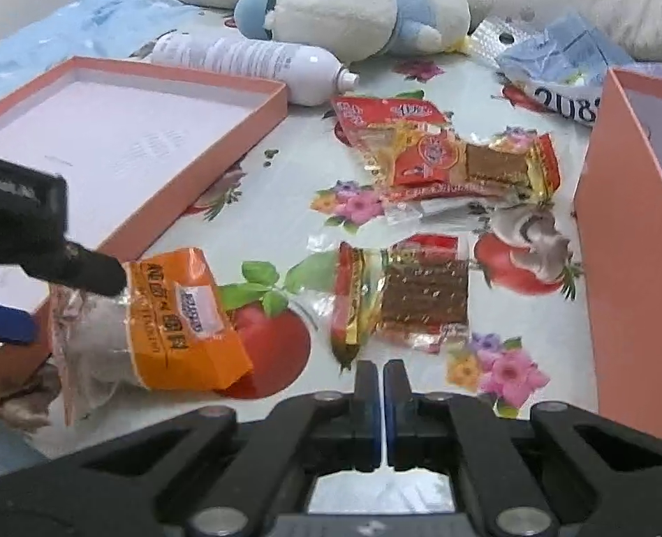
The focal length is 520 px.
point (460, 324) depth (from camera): 29.3 centimetres
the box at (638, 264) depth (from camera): 22.6 centimetres
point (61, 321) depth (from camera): 24.1 centimetres
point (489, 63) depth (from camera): 54.7 centimetres
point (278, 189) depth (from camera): 40.2 centimetres
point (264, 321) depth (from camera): 30.6 centimetres
